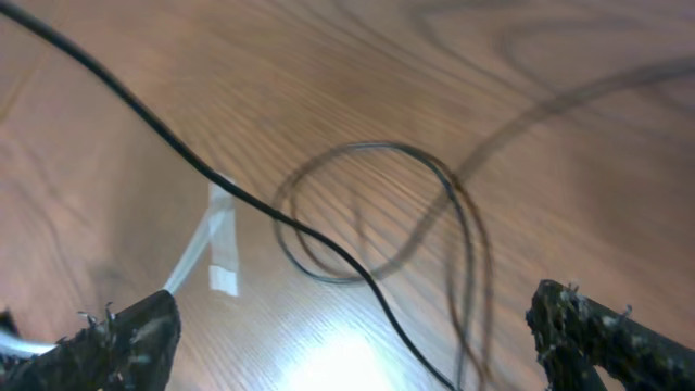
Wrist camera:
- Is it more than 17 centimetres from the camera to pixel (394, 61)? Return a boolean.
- True
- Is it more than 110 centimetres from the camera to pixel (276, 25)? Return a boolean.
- False
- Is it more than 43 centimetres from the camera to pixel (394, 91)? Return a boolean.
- False
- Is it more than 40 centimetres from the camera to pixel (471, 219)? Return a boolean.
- False
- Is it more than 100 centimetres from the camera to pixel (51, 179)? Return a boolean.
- False
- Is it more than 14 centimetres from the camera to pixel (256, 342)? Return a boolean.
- True
